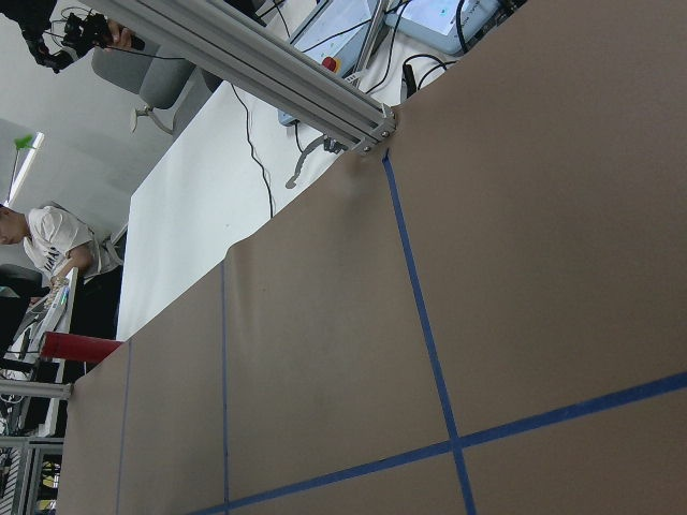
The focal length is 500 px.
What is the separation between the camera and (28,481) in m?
1.675

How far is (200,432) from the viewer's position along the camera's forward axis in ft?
2.608

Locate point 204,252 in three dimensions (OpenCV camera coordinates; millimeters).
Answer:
(-336, -8, 1188)

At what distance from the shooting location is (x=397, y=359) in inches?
20.82

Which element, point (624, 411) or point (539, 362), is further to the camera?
point (539, 362)

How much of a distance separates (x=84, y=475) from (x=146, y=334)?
37.6 cm

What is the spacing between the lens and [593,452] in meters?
0.368

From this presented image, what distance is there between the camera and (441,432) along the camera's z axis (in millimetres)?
467

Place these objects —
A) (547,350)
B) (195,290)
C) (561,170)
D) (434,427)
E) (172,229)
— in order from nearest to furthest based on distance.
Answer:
(547,350), (561,170), (434,427), (195,290), (172,229)

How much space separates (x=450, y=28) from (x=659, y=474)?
1.966 feet

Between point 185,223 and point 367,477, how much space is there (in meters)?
0.978

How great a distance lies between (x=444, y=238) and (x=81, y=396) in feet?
3.805

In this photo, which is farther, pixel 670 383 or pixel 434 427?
pixel 434 427

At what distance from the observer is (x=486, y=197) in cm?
49.5

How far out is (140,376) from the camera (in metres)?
1.028

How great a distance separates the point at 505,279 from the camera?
1.503ft

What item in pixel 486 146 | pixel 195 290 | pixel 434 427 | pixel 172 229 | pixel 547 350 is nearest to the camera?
pixel 547 350

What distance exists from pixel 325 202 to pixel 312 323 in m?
0.171

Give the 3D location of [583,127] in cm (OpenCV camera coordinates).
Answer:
(21.1, -11.4, 43.8)

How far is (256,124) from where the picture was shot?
116.0cm

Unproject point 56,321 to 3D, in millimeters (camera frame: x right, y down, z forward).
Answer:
(-1187, 270, 2040)

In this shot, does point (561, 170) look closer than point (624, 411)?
No

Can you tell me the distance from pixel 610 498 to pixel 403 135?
427mm
